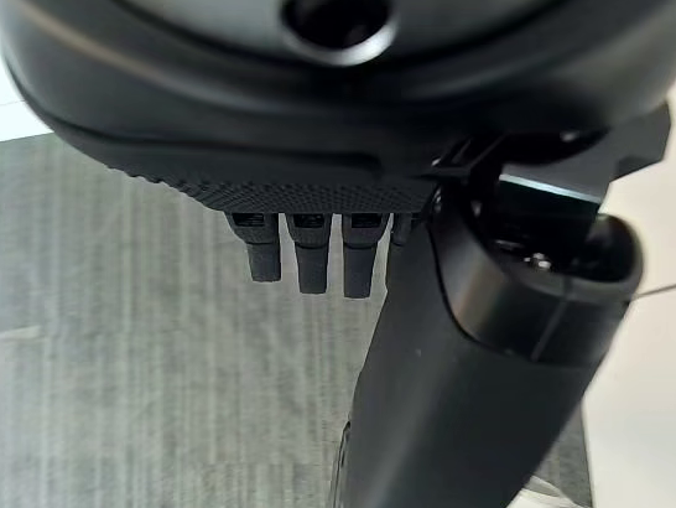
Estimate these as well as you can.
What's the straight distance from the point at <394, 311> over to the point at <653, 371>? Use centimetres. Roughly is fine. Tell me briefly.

About 44cm apart.

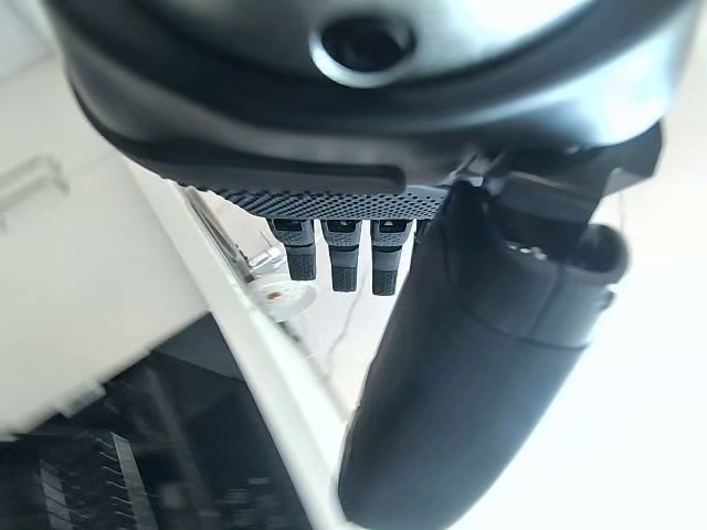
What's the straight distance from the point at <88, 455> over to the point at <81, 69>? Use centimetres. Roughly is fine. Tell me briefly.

About 55cm apart.

